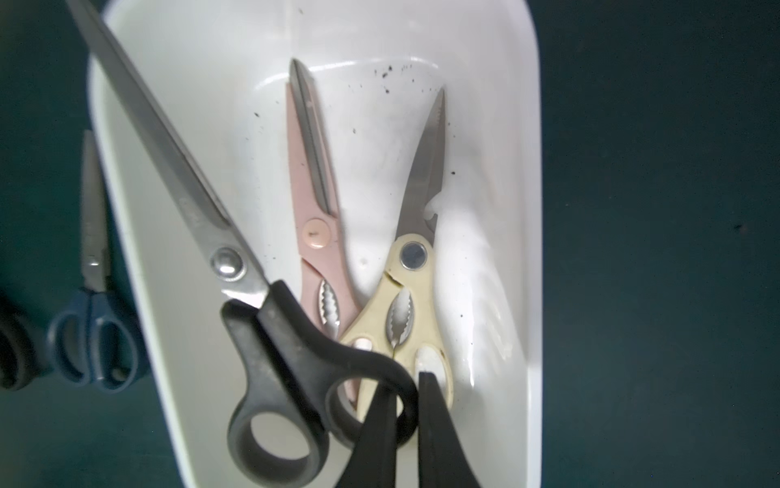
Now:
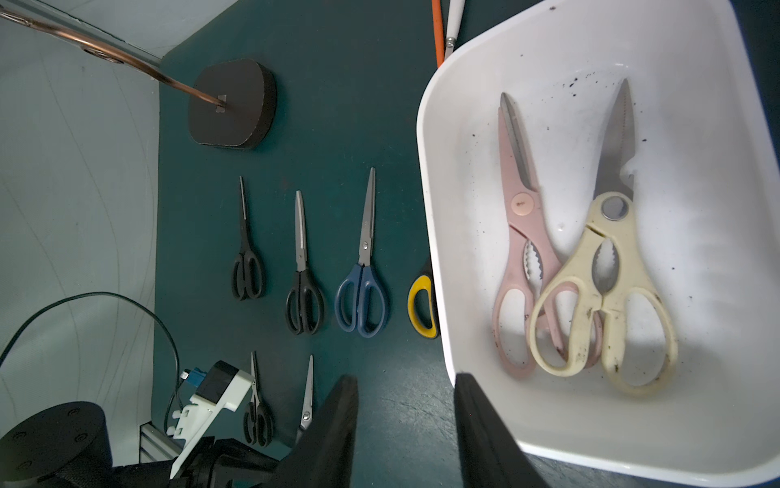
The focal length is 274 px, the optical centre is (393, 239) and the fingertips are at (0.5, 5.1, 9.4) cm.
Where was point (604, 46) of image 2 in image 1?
[417, 35]
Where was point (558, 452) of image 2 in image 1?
out of view
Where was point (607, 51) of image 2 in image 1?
[421, 43]
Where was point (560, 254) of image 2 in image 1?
[360, 295]
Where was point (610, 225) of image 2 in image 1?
[408, 276]
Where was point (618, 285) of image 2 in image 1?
[409, 340]
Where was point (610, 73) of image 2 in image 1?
[427, 74]
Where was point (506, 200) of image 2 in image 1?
[297, 225]
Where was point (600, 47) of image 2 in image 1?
[413, 35]
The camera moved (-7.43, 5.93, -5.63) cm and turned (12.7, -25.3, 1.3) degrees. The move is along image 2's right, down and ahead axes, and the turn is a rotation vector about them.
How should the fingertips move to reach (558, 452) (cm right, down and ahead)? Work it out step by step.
In image 1: out of view, so can't triangulate
Depth by eye ≈ 15.9 cm
Right of the camera ≈ 9.6 cm
Down from the camera ≈ 11.6 cm
From the fingertips = (right, down, depth) - fingertips = (9.6, 11.6, 15.9) - (0.5, 5.1, 9.4) = (9.1, 6.5, 6.5) cm
Between the fingers? no
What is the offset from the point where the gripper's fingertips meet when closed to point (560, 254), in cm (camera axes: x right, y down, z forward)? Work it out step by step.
In image 1: (360, 295)
Lens distortion: small
With the camera's turn undone = (360, 295) rotated by (-12.7, 25.3, -1.3) degrees = (489, 367)
Shift in y = 367 - 254 = 113 px
Pixels from centre = 367 - 239 = 128 px
Depth = (focal length * move down - pixels from centre * move ahead) / shift = (274 * 5.93 - 128 * (-5.63)) / 113 = (1624.82 - (-720.64)) / 113 = 2345.46 / 113 = 20.8 cm
Right of the camera = (x - centre x) * depth / focal length = (560 - 393) * 20.8 / 274 = 12.7 cm
Down from the camera = (y - centre y) * depth / focal length = (254 - 239) * 20.8 / 274 = 1.1 cm
From the fingertips = (right, down, depth) - fingertips = (12.7, 1.1, 20.8) - (0.5, 5.1, 9.4) = (12.2, -4.0, 11.4) cm
Between the fingers? no
